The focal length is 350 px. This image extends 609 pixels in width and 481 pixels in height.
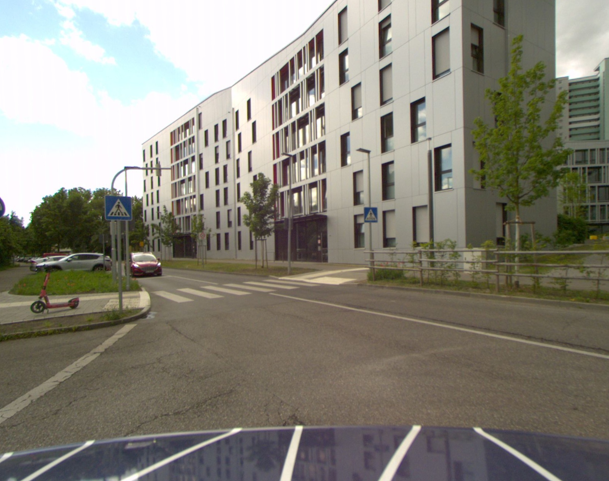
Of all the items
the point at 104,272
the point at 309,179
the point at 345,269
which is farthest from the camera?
the point at 309,179

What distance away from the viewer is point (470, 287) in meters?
10.1

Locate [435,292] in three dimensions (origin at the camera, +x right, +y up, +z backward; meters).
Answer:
(3.90, -1.56, -10.39)

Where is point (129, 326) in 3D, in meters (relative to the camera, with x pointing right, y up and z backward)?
(-3.99, -1.96, -7.84)

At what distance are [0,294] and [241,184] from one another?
29.5 m

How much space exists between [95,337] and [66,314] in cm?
306

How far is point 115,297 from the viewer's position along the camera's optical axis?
41.9 feet

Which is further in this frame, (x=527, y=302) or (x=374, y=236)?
(x=374, y=236)

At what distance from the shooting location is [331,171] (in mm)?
25140

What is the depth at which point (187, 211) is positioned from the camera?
53688 mm

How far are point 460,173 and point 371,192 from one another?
6131mm

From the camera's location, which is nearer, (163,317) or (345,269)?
(163,317)

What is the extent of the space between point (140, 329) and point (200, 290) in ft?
22.5

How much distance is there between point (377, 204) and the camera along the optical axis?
21232 millimetres

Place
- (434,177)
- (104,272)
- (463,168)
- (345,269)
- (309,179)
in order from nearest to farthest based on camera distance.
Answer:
(463,168) → (434,177) → (345,269) → (104,272) → (309,179)

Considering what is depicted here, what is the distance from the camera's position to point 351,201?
76.6 ft

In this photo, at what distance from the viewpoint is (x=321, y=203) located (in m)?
26.7

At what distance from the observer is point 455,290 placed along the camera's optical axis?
10.4 metres

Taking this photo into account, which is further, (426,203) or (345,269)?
(345,269)

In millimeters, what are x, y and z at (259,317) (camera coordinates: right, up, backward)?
(-1110, -1887, -8435)

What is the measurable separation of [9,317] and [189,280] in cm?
1055

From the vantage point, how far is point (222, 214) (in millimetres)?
44432

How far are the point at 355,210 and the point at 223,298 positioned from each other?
1341cm
